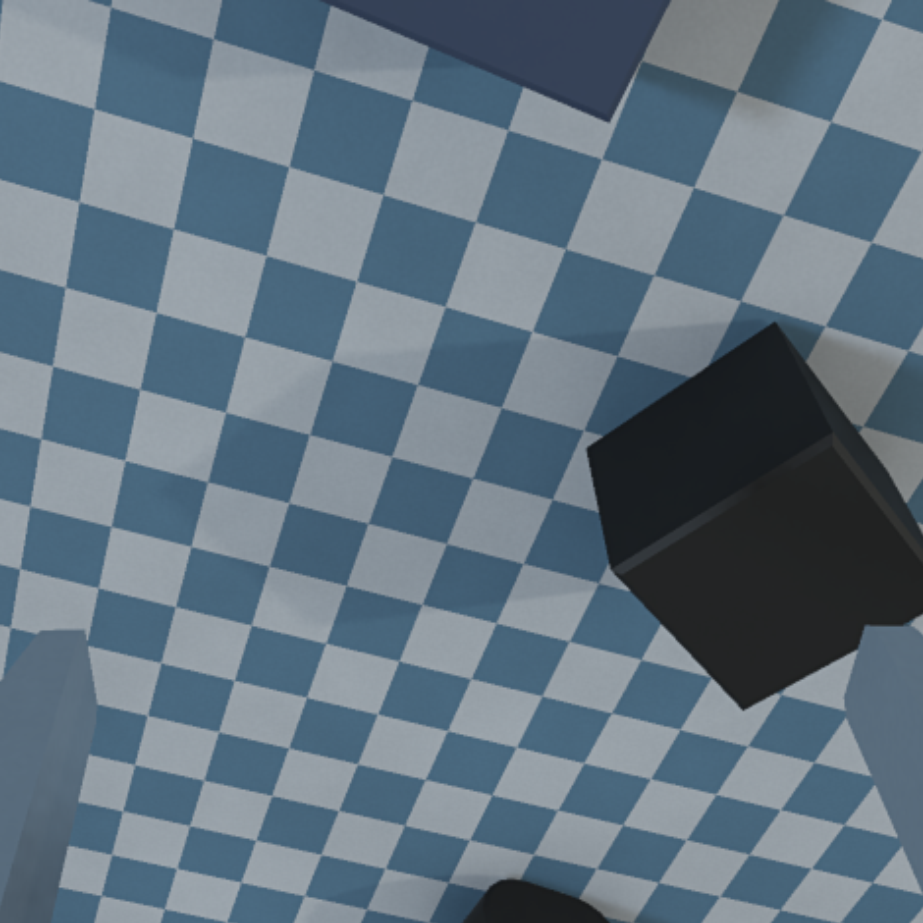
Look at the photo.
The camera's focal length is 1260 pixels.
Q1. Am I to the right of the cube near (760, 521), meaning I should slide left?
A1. No.

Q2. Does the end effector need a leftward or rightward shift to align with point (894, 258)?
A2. right

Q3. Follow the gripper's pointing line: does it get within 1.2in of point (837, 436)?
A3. No.

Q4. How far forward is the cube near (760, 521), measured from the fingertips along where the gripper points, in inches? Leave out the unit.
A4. 2.7

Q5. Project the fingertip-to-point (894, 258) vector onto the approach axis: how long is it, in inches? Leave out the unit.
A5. 4.1

